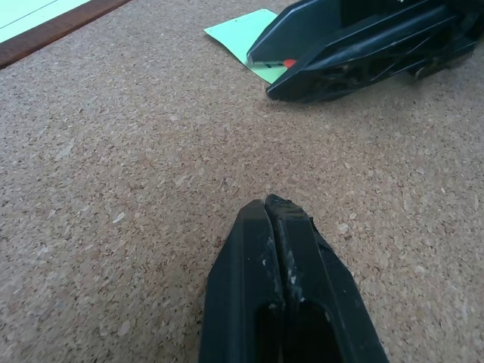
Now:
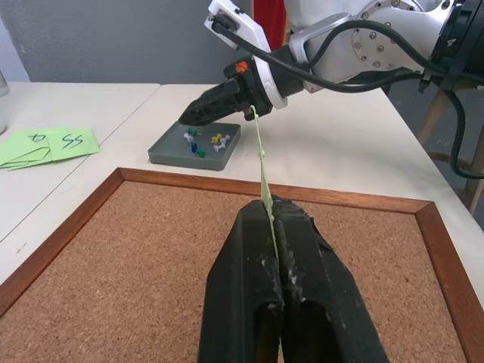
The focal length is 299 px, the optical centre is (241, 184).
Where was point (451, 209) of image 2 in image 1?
out of view
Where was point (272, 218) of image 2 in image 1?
on the gripper
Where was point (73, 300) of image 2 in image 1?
[137, 35]
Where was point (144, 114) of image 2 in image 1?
out of view
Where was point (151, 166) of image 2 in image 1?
out of view
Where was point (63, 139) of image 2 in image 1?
out of view
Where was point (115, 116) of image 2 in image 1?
out of view
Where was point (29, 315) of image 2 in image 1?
[94, 37]
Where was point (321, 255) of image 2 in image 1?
on the gripper
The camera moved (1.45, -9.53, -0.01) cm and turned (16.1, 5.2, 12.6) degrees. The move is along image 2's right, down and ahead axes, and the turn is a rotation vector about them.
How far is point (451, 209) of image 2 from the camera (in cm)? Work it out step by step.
Same point in image 1: out of view, so can't triangulate
Depth by eye ≈ 25.2 cm
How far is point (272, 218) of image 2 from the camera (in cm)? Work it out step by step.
Same point in image 1: it moves with the camera, so can't triangulate
Depth by eye ≈ 7.9 cm
